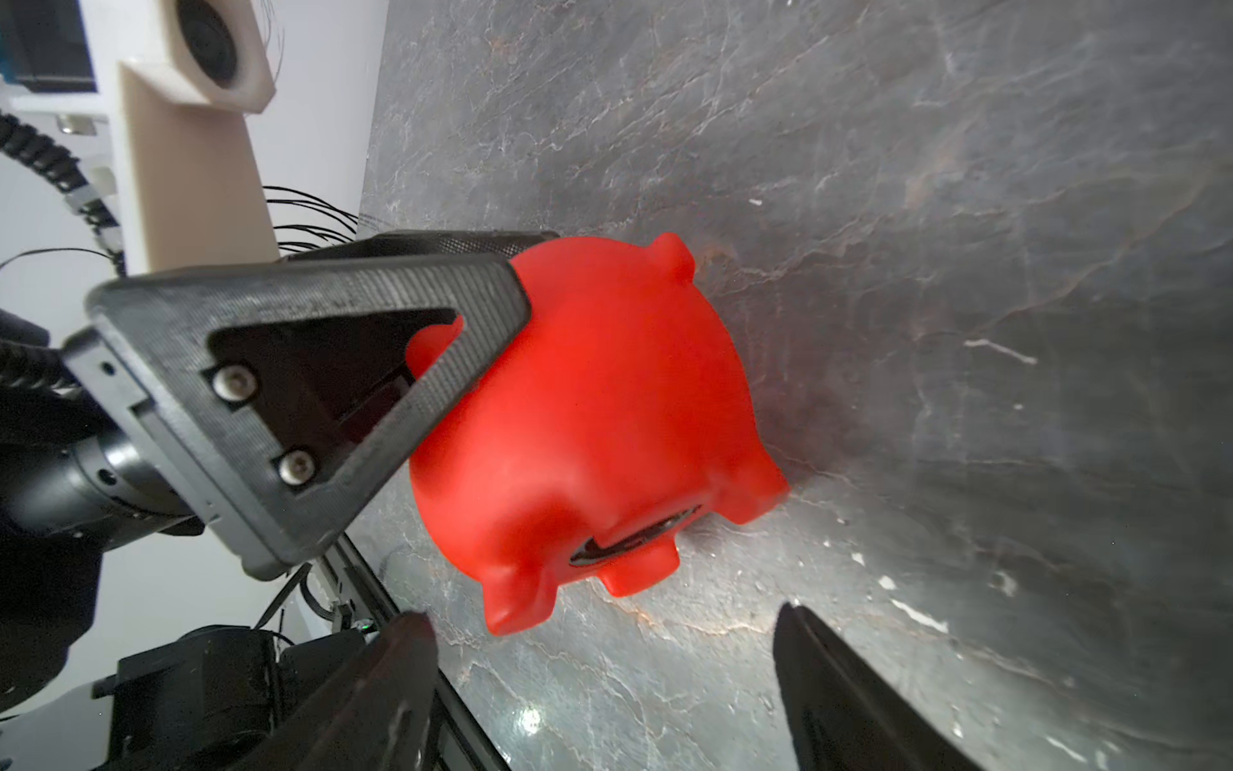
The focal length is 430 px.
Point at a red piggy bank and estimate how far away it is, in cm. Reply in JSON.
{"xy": [597, 443], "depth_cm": 9.8}
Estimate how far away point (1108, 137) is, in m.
0.11
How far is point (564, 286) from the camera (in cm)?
10.6
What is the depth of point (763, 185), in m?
0.17
